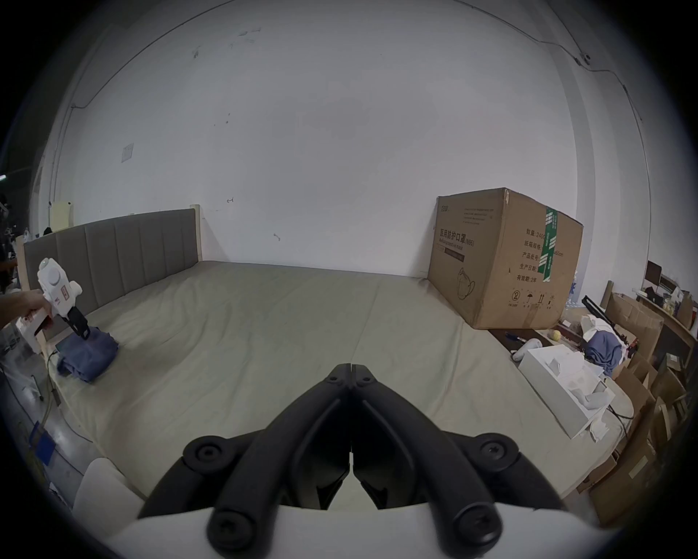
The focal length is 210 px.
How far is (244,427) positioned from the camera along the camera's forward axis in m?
0.253

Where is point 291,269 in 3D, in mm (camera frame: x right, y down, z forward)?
(-321, -60, 1121)

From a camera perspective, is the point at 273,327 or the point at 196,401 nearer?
the point at 196,401

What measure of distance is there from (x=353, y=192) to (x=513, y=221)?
0.811m

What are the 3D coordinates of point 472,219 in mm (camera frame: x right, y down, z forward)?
(487, -237, 702)

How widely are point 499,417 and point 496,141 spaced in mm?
1470

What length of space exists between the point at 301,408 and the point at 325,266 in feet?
3.783

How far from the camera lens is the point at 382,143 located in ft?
3.233

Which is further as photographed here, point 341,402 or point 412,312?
point 412,312

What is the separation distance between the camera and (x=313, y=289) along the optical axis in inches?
34.14

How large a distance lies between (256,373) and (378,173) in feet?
3.571

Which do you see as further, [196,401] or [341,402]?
[196,401]

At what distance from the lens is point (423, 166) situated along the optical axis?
3.331 ft

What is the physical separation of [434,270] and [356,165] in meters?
0.725

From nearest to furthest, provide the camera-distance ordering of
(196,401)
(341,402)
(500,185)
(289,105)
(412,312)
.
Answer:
(341,402), (196,401), (412,312), (289,105), (500,185)

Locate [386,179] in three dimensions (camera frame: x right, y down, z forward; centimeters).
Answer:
(20.7, -55.3, 105.2)

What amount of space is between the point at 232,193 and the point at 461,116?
1498 millimetres

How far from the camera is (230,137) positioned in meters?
0.963

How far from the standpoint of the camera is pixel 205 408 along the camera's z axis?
0.262m

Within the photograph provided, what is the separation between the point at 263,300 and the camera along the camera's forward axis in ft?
2.321

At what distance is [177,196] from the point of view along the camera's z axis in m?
1.071

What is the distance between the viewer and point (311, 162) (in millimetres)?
1030

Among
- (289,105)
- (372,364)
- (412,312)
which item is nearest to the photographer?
(372,364)
